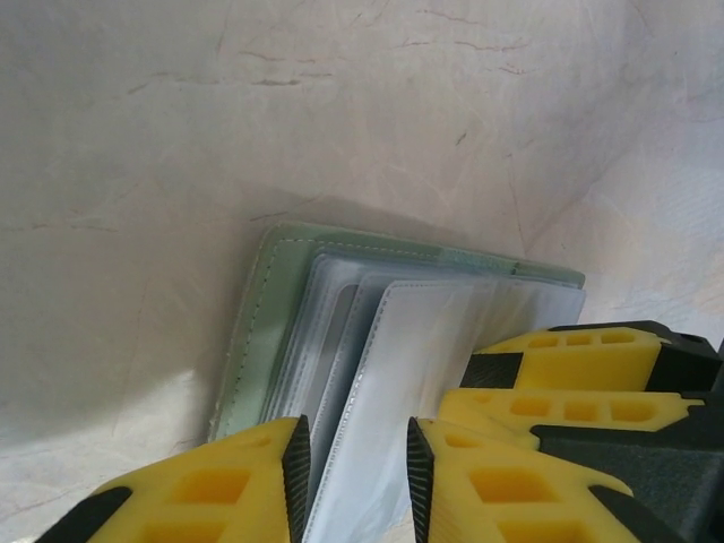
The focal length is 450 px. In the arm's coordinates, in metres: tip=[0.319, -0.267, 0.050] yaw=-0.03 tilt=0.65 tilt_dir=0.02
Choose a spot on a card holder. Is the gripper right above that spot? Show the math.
Card holder: at (255, 338)
Going straight down, the gripper lands at: (306, 390)
Gap right in the image ≈ -0.008 m
Gap up in the image ≈ 0.014 m
Image right, in the arm's axes = (cos(yaw), sin(yaw)) = (cos(-0.03), sin(-0.03)) = (1.000, -0.030)
Image up, in the arm's axes = (-sin(yaw), cos(yaw)) = (0.030, 1.000)
Move = gap right × image right + gap up × image up = -0.008 × (1.000, -0.030) + 0.014 × (0.030, 1.000) = (-0.008, 0.014) m
New position = tip + move = (0.319, -0.267) + (-0.008, 0.014) = (0.311, -0.253) m
Distance to move = √((-0.008)² + 0.014²) = 0.016 m
Lined up (within 0.02 m)? 0.016 < 0.02, so yes
